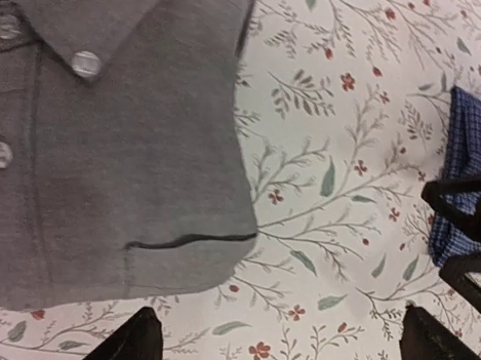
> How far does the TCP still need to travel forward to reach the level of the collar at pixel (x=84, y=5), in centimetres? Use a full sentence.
The along-axis distance from the fingertips to the collar at pixel (x=84, y=5) works out to 8.4 centimetres.
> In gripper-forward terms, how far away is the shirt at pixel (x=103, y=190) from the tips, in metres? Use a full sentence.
The gripper's remaining advance to be level with the shirt at pixel (x=103, y=190) is 0.064 metres.
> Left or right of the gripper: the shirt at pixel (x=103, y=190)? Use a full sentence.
Relative to my fingers, the shirt at pixel (x=103, y=190) is on my left.
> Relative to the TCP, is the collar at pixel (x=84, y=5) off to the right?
No
